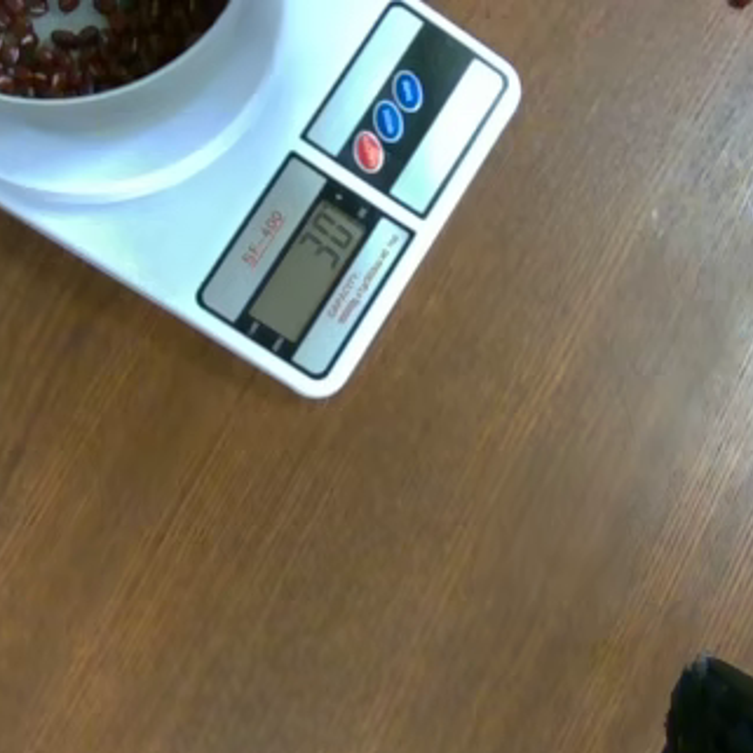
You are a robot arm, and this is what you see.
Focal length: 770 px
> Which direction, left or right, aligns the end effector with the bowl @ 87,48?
Left, that's it.
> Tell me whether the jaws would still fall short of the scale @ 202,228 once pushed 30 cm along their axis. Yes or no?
No
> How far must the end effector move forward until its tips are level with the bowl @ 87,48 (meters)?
The bowl @ 87,48 is 0.225 m ahead.
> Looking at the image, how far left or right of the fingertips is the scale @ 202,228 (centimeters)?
My estimate is 4.5 cm to the left.
